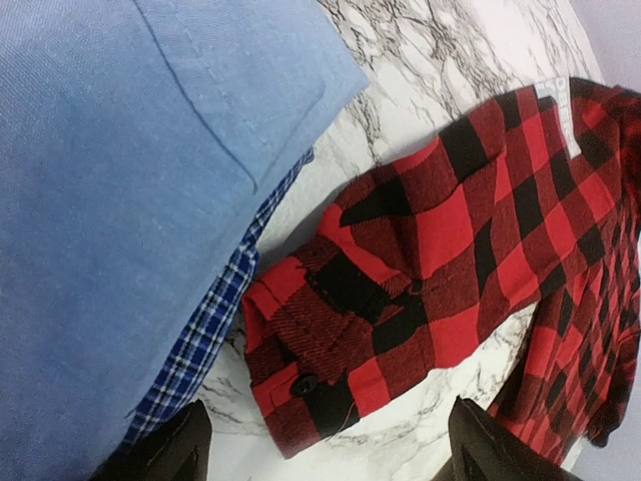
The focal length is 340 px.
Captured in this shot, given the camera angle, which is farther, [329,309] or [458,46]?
[458,46]

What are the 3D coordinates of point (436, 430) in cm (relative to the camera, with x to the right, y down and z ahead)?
(7.2, 12.1, 19.3)

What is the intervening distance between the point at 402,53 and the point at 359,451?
0.214 metres

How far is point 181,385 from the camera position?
0.249ft

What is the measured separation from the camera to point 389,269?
136 millimetres

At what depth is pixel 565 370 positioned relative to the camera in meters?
0.278

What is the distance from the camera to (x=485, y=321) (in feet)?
0.631

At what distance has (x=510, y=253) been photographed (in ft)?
0.681

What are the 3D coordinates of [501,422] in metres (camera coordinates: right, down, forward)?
(0.136, 0.137, 0.216)

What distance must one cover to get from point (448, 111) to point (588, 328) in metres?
0.301

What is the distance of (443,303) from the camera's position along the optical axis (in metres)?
0.168

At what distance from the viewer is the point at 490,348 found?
21.0 cm

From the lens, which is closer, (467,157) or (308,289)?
(308,289)

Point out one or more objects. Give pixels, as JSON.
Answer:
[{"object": "folded light blue shirt", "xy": [110, 200]}]

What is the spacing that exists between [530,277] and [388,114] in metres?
0.158

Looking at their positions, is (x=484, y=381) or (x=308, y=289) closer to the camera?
(x=308, y=289)

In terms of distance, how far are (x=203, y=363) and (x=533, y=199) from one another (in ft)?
0.784

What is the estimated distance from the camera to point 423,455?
0.626 ft
